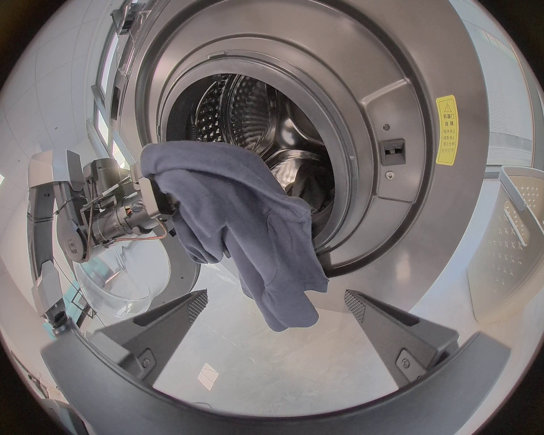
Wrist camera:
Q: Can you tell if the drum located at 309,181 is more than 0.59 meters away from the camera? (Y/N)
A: N
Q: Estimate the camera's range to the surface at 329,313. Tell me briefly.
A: The range from the camera to the surface at 329,313 is 0.407 meters.
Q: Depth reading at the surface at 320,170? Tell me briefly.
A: The distance between the lens and the surface at 320,170 is 0.334 meters.
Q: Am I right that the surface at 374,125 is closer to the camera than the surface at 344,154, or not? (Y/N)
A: Y
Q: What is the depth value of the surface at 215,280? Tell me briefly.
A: Relative to the camera, the surface at 215,280 sits at a depth of 0.743 meters.
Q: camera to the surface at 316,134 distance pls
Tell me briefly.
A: In camera coordinates, the surface at 316,134 has a depth of 0.352 meters.
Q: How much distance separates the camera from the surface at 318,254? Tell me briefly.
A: The distance from the camera to the surface at 318,254 is 0.228 meters.
